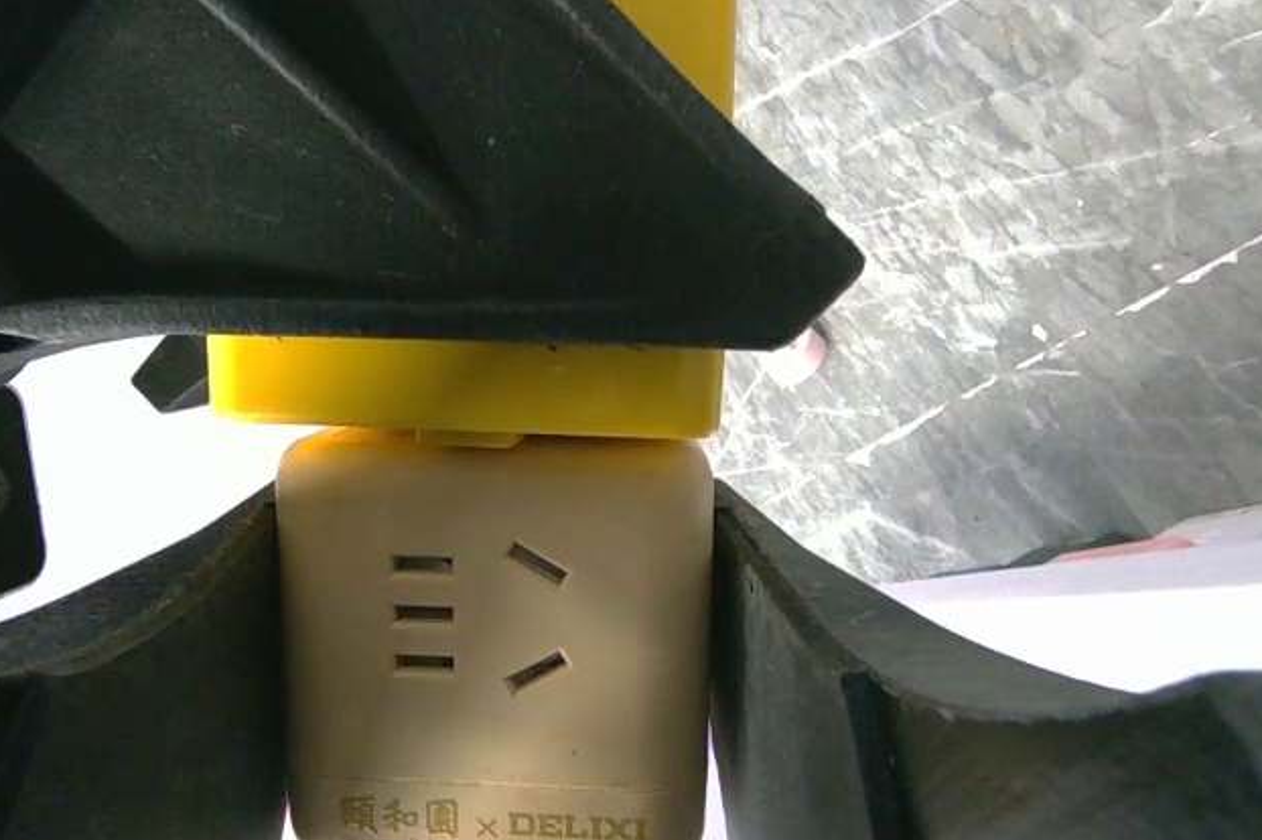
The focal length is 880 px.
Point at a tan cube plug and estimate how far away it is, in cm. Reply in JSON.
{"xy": [500, 569], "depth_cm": 10.9}
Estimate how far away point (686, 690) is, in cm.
11.1
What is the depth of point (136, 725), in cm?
7.9
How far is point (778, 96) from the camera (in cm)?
46.5
